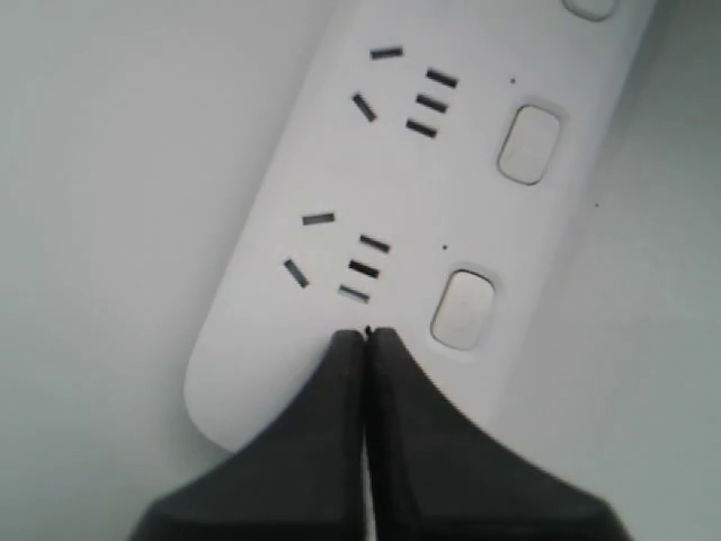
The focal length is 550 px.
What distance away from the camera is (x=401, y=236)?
13.4cm

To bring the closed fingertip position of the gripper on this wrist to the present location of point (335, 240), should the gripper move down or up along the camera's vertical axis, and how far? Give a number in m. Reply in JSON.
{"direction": "up", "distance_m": 0.033}

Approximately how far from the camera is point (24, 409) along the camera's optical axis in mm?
150

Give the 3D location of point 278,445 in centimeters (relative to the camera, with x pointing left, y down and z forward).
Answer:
(1.0, 2.6, 7.2)

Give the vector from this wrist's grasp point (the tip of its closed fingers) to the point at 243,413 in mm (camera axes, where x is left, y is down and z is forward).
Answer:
(29, 8, 13)

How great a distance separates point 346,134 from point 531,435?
0.317ft

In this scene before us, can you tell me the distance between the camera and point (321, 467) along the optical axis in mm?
66

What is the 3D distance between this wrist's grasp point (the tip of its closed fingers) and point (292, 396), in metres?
0.022

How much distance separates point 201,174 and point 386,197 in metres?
0.053

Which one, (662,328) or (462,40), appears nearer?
(462,40)

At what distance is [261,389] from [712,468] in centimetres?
12.8

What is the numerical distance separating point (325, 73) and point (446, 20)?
32 mm

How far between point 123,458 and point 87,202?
0.228ft

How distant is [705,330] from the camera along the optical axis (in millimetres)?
157

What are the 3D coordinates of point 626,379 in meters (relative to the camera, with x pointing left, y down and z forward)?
(-0.075, 0.037, 0.156)

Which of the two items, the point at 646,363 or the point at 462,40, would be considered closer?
the point at 462,40

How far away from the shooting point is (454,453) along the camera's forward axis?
0.229ft

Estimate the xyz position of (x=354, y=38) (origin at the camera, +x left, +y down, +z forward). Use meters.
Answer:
(0.001, -0.051, 0.137)

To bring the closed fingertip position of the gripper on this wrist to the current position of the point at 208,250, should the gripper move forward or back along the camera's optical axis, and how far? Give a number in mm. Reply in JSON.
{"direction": "forward", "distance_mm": 32}

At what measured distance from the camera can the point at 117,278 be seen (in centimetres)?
15.1

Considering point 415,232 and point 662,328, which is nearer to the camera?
point 415,232

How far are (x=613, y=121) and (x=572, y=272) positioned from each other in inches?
1.72

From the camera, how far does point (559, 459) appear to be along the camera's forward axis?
6.11 inches

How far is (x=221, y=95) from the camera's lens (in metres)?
0.152

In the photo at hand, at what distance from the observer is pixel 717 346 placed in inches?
6.19
